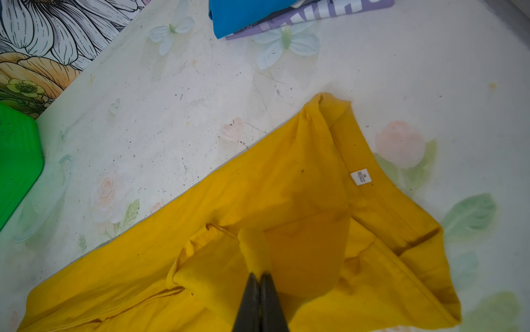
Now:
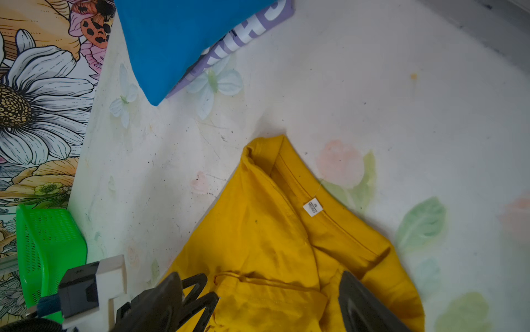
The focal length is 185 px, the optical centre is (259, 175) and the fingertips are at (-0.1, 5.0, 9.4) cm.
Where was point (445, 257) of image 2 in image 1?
[486, 252]
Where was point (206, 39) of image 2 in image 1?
out of view
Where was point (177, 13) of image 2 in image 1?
out of view
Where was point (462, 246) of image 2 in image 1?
[505, 244]
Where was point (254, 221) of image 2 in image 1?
[300, 170]
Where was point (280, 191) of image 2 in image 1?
[335, 150]
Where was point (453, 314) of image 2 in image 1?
[482, 311]
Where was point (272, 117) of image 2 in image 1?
[340, 86]
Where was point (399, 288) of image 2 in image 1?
[437, 273]
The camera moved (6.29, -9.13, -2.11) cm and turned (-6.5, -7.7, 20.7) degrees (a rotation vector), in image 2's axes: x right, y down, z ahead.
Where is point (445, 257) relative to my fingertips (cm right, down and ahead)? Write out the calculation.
Match in image 1: (486, 252)
Lens distortion: small
Corrected for the turn = (486, 252) rotated by (6.5, 7.7, -20.7) degrees = (568, 137)
Parallax in x = 568 - 445 = 123 px
Pixels from centre = 568 - 259 = 309 px
Depth = (focal length * move right - pixels from centre * move ahead) / parallax = (185 * 6.29 - 309 * (-2.11)) / 123 = (1163.65 - (-651.99)) / 123 = 1815.64 / 123 = 14.8 cm
Right of the camera ~ 14.9 cm
Down from the camera ~ 6.0 cm
From the fingertips = (right, down, depth) - fingertips = (14.9, 6.0, 14.8) - (-0.1, 5.0, 9.4) = (15.0, 1.0, 5.4) cm
Would closing now pinch that exact spot? no
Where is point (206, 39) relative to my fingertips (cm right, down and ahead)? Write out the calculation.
Match in image 1: out of view, so can't triangulate
Estimated depth ~ 20.1 cm
Right of the camera ~ -5.8 cm
Down from the camera ~ -13.7 cm
From the fingertips = (right, down, depth) - fingertips = (-5.8, -13.7, 20.1) - (-0.1, 5.0, 9.4) = (-5.7, -18.7, 10.7) cm
Would closing now pinch that exact spot? no
